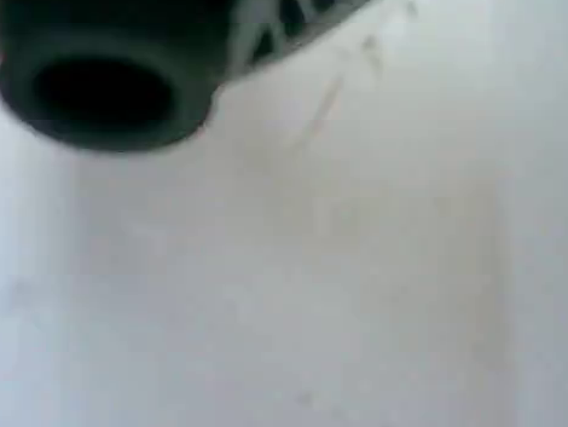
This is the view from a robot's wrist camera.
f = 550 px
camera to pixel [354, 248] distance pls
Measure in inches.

6.4

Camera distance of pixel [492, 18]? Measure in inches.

6.0

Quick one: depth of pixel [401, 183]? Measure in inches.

6.3

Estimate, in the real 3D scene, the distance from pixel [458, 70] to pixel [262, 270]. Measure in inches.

3.2

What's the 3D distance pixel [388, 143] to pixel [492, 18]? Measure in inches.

1.7

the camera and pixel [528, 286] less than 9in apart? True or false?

true

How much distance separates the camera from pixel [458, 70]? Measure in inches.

6.1

